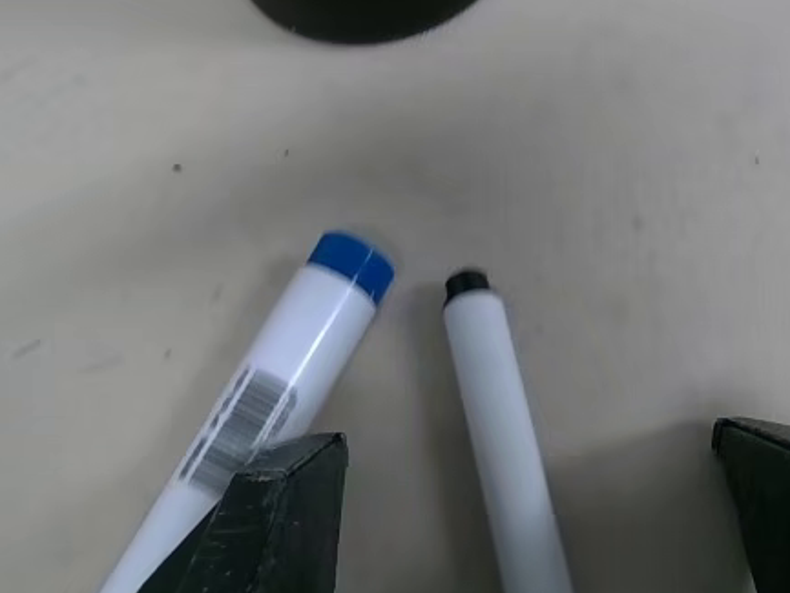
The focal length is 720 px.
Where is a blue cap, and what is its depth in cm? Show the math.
Location: (340, 250)
Endpoints: (320, 242), (388, 283)
Apparent size = √((388 - 320)² + (283 - 242)²) = 79 px
True size ≈ 1.2 cm
Depth = focal length × true size / apparent size = 720 × 1.2 / 79 = 10.9 cm
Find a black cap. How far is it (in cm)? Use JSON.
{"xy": [469, 278], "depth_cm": 11.0}
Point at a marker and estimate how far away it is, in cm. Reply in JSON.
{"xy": [530, 555], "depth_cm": 9.3}
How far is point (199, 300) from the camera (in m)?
0.120
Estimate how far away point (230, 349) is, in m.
0.116
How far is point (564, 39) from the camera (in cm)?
13.7
